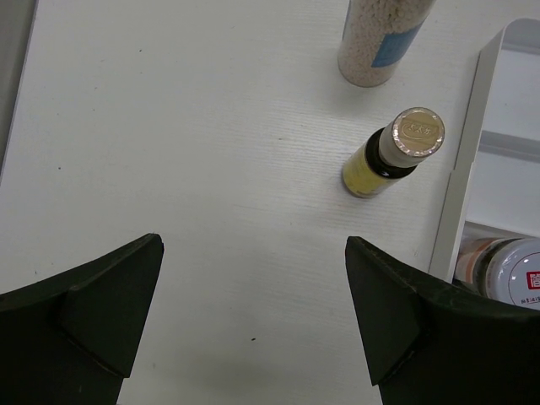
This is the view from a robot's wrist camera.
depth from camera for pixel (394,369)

0.094 m

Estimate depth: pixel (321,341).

0.318 m

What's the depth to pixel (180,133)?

0.347 m

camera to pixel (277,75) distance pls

0.340 m

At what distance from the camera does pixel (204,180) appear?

0.341 m

